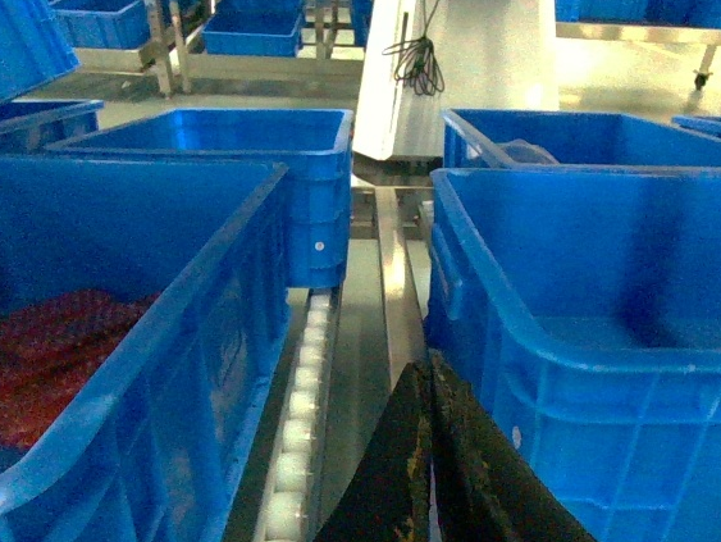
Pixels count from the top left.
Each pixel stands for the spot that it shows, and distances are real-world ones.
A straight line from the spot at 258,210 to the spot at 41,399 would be 21.0 cm long.
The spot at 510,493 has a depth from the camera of 6.7 cm.
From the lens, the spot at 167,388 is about 23.4 cm away.
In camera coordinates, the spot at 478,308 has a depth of 28.5 cm.
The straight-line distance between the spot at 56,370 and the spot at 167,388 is 24.8 cm.
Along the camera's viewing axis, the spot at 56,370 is 42.5 cm out.
